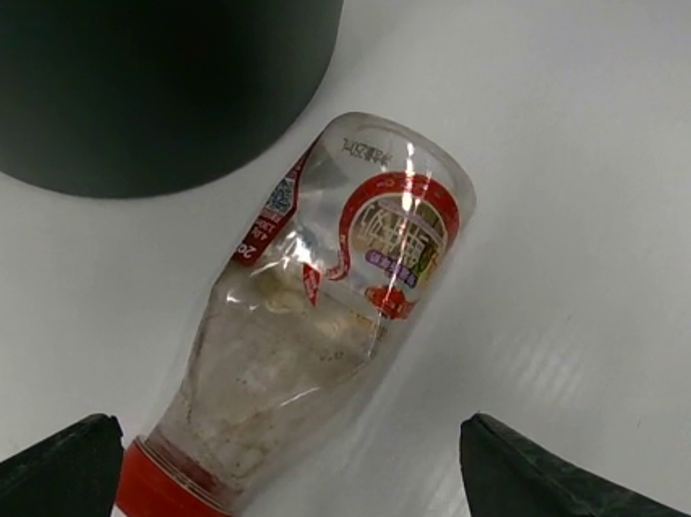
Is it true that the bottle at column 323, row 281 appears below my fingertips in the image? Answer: no
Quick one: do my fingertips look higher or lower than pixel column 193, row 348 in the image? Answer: lower
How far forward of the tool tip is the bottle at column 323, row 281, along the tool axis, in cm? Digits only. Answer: 6.0
